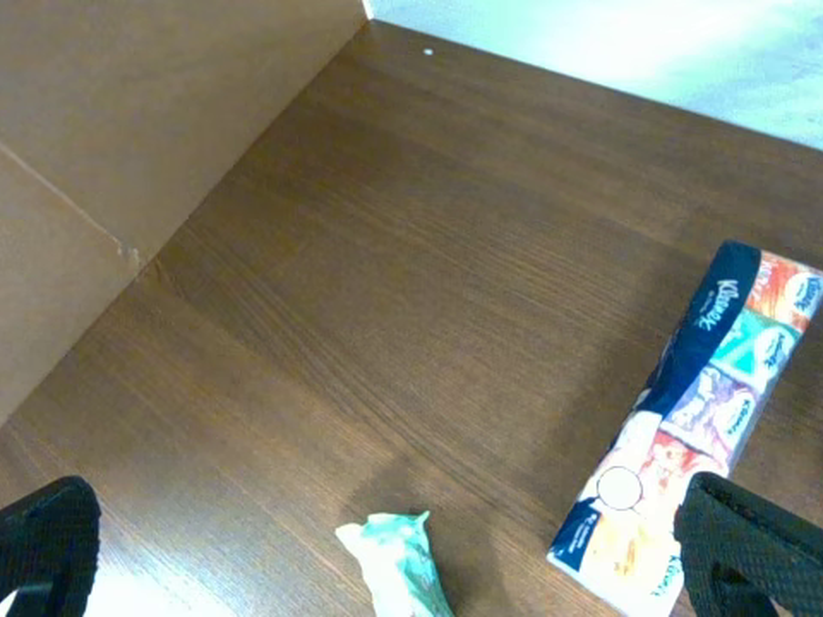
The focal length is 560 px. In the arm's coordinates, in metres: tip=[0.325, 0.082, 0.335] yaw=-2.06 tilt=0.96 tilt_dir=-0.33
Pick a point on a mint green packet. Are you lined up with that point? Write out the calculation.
Mint green packet: at (386, 542)
Spot straight below the gripper: (509, 578)
Offset right in the image ~ -0.079 m
Offset up in the image ~ 0.020 m
Image right, in the arm's axes = (cos(yaw), sin(yaw)) = (cos(-2.06), sin(-2.06)) = (-0.470, -0.883)
Image up, in the arm's axes = (-sin(yaw), cos(yaw)) = (0.883, -0.470)
Move = offset right * image right + offset up * image up = -0.079 * (-0.470, -0.883) + 0.020 * (0.883, -0.470) = (0.055, 0.060) m
Target = tip + move = (0.325, 0.082) + (0.055, 0.060) = (0.380, 0.142) m
Length of the move = sqrt(0.055**2 + 0.060**2) = 0.081 m
Lined up (within 0.02 m)? 0.081 >= 0.02, so no
